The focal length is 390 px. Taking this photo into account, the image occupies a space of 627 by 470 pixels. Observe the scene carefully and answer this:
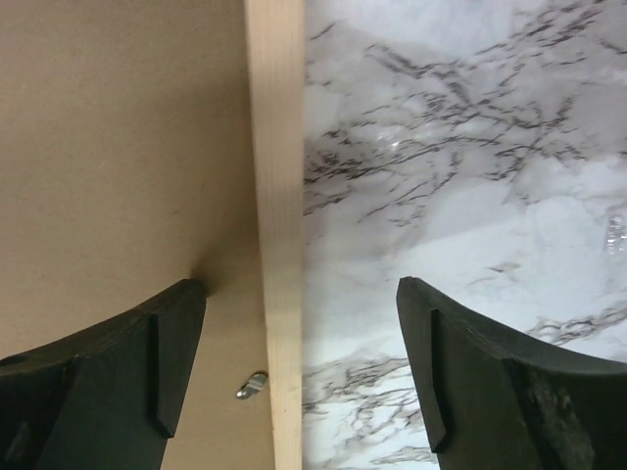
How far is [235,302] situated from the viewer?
0.165m

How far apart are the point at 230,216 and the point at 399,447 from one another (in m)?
0.198

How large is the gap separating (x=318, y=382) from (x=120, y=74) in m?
0.168

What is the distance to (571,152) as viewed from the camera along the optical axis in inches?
5.86

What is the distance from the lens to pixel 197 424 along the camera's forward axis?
20.2 cm

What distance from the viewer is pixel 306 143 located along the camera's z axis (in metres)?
0.138

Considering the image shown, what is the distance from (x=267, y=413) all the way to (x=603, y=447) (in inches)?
7.12

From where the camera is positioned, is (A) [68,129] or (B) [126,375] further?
(A) [68,129]

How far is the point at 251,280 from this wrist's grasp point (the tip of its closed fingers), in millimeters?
24

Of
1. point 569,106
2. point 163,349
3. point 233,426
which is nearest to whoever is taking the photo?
point 163,349

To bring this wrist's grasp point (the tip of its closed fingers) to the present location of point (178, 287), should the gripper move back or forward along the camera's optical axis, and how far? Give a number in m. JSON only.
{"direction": "back", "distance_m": 0.018}

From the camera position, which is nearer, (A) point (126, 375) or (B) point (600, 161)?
(A) point (126, 375)

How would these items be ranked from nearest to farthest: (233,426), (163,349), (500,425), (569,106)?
1. (500,425)
2. (163,349)
3. (569,106)
4. (233,426)

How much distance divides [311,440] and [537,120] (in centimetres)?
21.0

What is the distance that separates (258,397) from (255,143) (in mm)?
132

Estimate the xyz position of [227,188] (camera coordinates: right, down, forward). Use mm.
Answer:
(-32, -18, 140)

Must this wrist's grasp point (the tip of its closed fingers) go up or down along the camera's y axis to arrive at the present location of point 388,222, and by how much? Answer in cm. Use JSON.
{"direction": "up", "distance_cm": 2.6}

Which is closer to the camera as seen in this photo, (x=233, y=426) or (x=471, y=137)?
(x=471, y=137)

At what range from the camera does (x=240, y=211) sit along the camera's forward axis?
0.476 ft

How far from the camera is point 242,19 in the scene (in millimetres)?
114

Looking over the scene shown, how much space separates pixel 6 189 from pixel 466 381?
0.156 meters

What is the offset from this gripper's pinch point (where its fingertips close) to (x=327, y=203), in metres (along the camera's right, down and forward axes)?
(0.011, -0.033, 0.002)

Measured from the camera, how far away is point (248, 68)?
0.398 feet

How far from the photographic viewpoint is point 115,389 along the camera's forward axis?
0.084 m

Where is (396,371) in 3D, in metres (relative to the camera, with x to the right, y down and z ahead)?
(0.043, 0.073, 0.208)

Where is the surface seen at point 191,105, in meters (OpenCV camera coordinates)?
(-0.041, -0.043, 0.125)

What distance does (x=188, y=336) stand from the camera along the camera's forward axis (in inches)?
5.12
